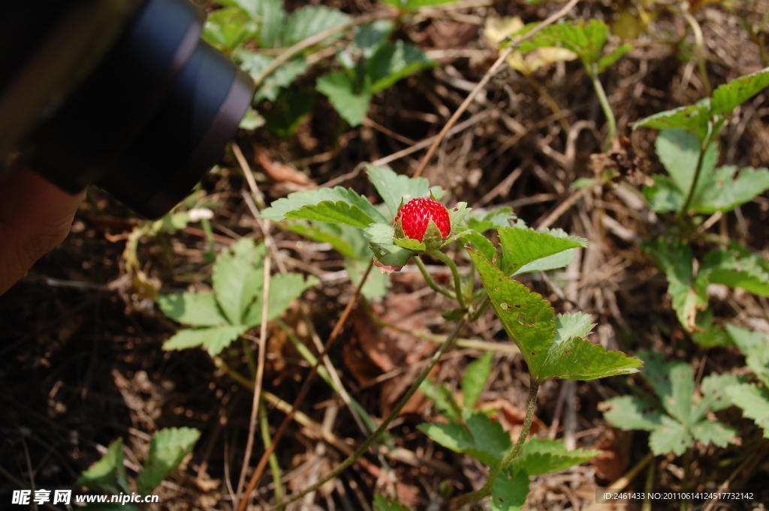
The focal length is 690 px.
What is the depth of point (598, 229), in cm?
23.1
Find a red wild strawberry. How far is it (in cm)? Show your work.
Location: (422, 217)
Opposite edges: (395, 217), (448, 217)
Span in the image = 448 − 395 = 53 px
Real span ≈ 1.0 cm
Depth = focal length × real span ÷ span in the image = 690 × 1.0 ÷ 53 = 13.0 cm
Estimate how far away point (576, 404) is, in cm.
20.9
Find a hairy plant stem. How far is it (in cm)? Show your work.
Location: (386, 421)
Opposite edges: (282, 509), (465, 317)
Span in the image = √((465 − 282)² + (509 − 317)²) = 265 px
Real span ≈ 6.2 cm
Depth = focal length × real span ÷ span in the image = 690 × 6.2 ÷ 265 = 16.1 cm
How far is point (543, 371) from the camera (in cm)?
13.9
